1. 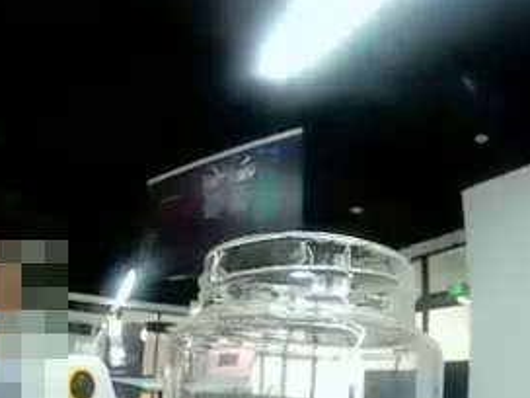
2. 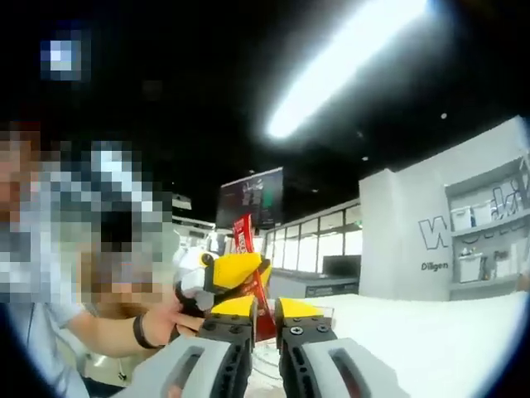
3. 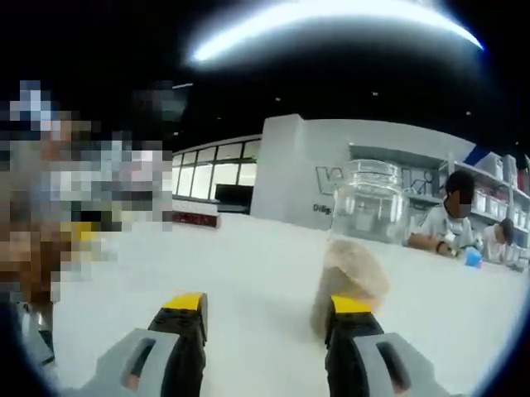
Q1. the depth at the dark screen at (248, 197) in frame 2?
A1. About 1.13 m.

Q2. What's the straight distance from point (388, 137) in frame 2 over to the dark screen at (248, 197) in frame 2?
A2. About 2.16 m.

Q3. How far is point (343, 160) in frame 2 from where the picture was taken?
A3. About 2.54 m.

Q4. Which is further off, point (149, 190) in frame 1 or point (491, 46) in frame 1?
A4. Point (491, 46) in frame 1.

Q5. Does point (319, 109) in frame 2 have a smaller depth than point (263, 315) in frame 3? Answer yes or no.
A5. No.

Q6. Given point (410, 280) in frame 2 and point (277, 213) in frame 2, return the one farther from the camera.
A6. Point (410, 280) in frame 2.

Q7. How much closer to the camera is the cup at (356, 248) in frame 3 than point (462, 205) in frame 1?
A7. 3.30 m.

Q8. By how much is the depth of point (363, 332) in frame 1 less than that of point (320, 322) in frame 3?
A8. 0.08 m.

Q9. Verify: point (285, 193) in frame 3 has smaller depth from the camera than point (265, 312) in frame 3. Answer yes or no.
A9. No.

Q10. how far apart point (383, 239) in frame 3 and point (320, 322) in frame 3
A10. About 0.12 m.

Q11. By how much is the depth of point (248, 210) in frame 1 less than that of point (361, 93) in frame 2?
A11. 0.34 m.

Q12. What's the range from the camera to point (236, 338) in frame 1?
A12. About 0.08 m.

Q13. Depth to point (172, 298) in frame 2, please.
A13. About 0.18 m.

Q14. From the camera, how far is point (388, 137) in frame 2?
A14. About 1.82 m.

